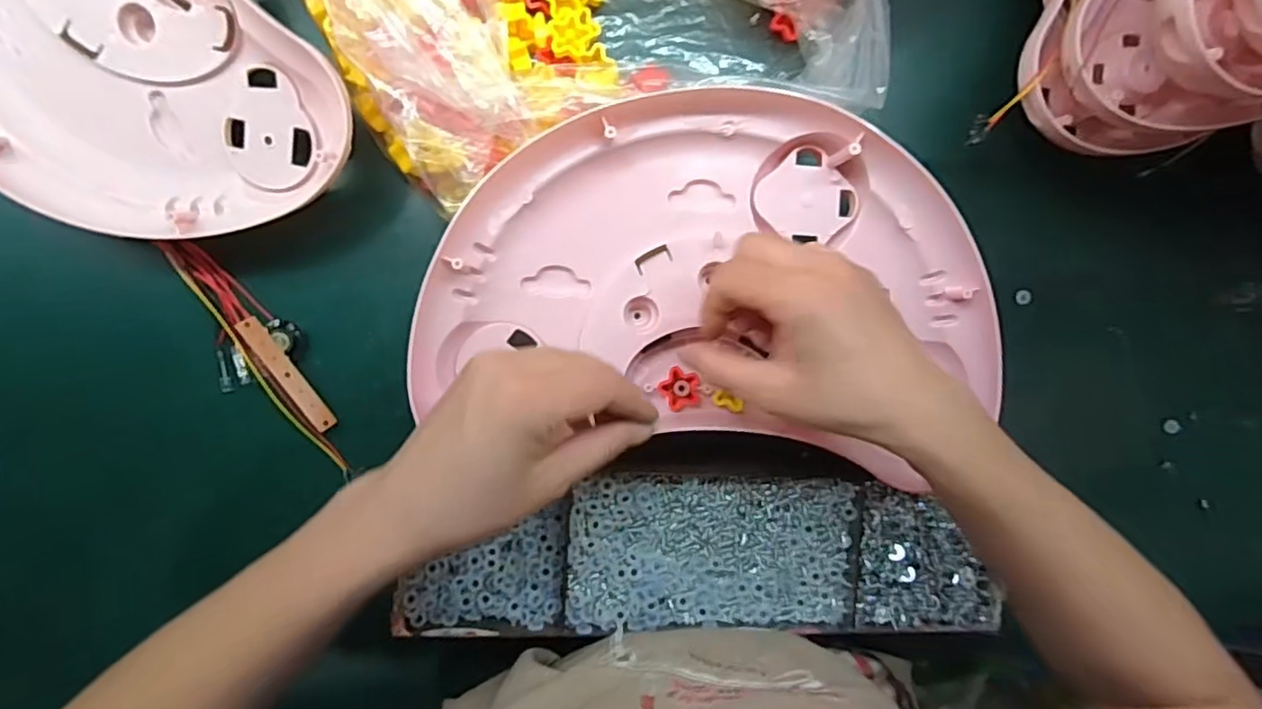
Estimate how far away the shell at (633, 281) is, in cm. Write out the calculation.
Edge pixels: (422, 281), (1002, 366)
True size: about 35.2 cm
Size in the image = sqrt((1002 - 422)^2 + (366 - 281)^2) = 586 px
Focal length: about 630 px
Distance = focal length * true size / size in the image = 630 * 35.2 / 586 = 37.8 cm
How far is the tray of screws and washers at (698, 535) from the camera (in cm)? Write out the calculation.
Edge pixels: (393, 597), (995, 589)
True size: about 39.0 cm
Size in the image = sqrt((995 - 393)^2 + (597 - 589)^2) = 602 px
Distance = focal length * true size / size in the image = 630 * 39.0 / 602 = 40.8 cm
